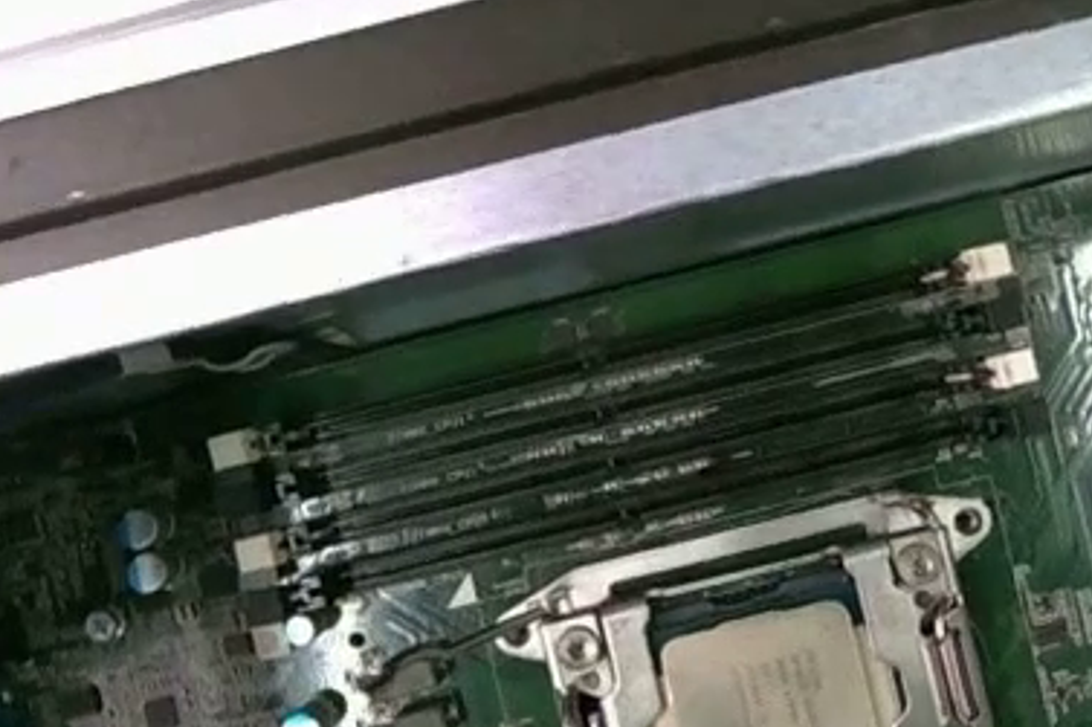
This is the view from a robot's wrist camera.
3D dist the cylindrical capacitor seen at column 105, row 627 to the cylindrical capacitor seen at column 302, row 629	4.3 centimetres
